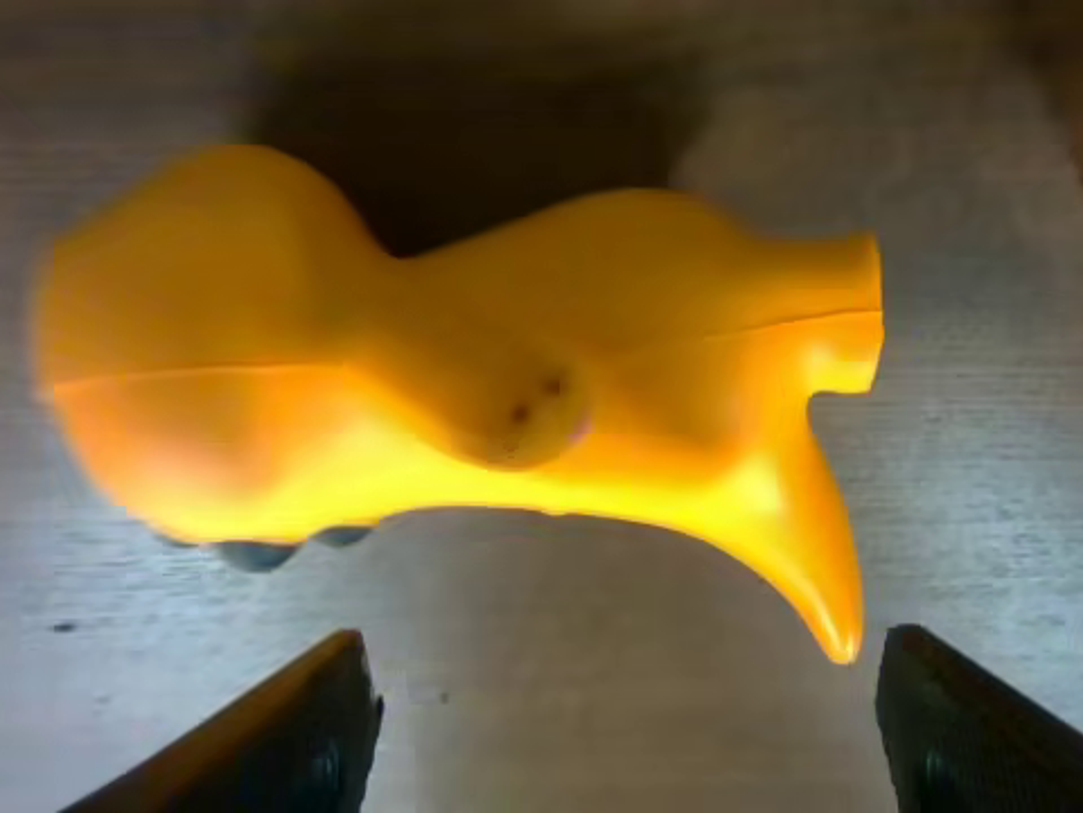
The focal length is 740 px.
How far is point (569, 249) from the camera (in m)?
0.120
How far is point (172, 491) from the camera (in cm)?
11.5
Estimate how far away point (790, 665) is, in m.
0.222
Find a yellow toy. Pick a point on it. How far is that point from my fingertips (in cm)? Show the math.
Where the fingertips would meet: pixel (627, 668), depth: about 9.5 cm
Yellow toy: pixel (303, 385), depth: about 11.1 cm
Ahead = object depth - fingertip depth = 11.1 - 9.5 = 1.6 cm
Right of the fingertips: about -4.9 cm
Down from the fingertips: about -3.7 cm
Total distance = sqrt(ahead^2 + right^2 + down^2) = sqrt(1.6^2 + (-4.9)^2 + (-3.7)^2) = 6.3 cm
